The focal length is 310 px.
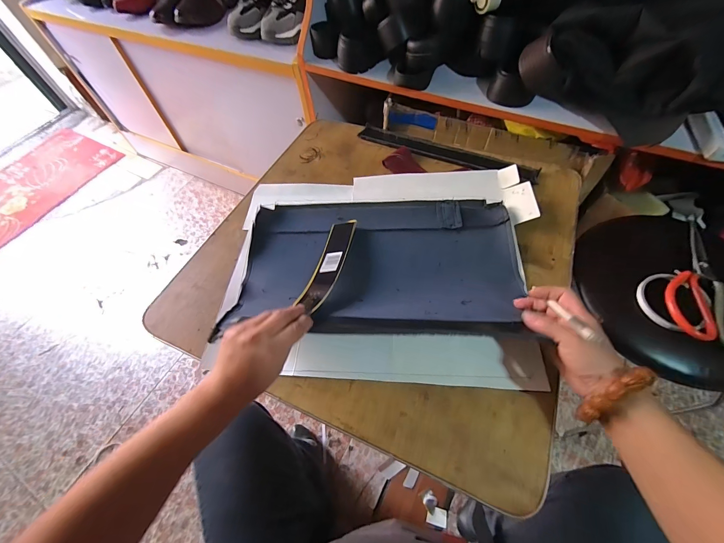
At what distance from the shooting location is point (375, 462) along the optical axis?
821 millimetres

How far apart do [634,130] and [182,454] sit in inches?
29.87

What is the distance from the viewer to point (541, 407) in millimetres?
382

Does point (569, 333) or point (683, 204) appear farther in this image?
point (683, 204)

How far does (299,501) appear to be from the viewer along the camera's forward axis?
1.512 feet

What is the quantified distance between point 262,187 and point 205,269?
199 mm

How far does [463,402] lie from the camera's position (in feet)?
1.295

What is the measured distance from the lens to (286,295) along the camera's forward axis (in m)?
0.482

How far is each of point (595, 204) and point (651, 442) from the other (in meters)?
0.517

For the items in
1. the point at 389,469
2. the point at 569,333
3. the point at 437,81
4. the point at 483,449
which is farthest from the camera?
the point at 389,469

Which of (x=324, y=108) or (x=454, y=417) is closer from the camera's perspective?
(x=454, y=417)

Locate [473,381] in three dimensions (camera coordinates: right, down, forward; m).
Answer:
(0.146, 0.145, 0.409)

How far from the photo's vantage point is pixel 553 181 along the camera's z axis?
60.2 cm

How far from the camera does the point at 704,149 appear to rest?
0.490 metres

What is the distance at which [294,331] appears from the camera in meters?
0.333

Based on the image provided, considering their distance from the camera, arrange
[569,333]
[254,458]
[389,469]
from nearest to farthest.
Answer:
[569,333]
[254,458]
[389,469]

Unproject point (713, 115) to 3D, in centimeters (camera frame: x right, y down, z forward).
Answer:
(56.7, -25.1, 50.2)

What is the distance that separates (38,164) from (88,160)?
0.295 meters

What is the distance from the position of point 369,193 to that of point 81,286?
1.246 meters

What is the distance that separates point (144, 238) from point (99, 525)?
1325 millimetres

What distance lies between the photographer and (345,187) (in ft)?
2.025

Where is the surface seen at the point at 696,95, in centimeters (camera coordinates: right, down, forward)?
(48.0, -25.3, 44.6)
